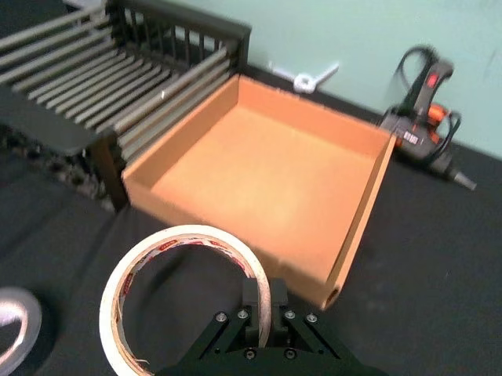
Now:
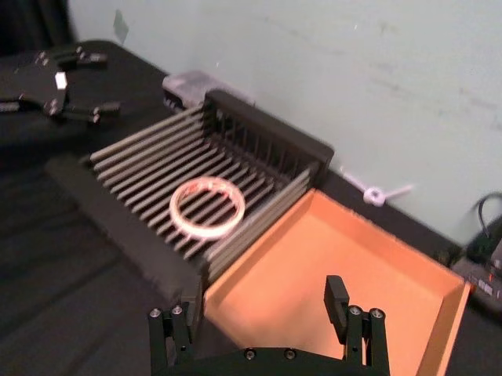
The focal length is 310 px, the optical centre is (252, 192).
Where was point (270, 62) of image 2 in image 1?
out of view
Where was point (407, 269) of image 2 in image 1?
[339, 139]
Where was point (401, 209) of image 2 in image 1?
[331, 93]
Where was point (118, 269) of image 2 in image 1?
[29, 178]
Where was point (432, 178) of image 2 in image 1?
[355, 47]
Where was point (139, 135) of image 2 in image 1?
[27, 34]
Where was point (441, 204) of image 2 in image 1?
[368, 76]
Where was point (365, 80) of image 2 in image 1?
out of view
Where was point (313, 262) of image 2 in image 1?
[245, 145]
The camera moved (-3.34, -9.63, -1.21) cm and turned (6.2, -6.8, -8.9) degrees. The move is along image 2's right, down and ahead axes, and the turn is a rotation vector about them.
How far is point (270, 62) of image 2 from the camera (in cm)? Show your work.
Match in image 1: out of view, so can't triangulate
Depth by eye ≈ 48.7 cm
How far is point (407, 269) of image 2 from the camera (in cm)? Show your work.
Match in image 1: (339, 139)
Lens distortion: small
Corrected for the turn = (339, 139) rotated by (-6.2, 6.8, 8.9) degrees = (384, 189)
Shift in y = 189 - 269 = -80 px
Pixels from centre = 189 - 192 = -3 px
Depth = (focal length * move down - pixels from centre * move ahead) / shift = (310 * (-9.63) - (-3) * (-1.21)) / (-80) = (-2985.3 - 3.63) / (-80) = -2988.93 / (-80) = 37.4 cm
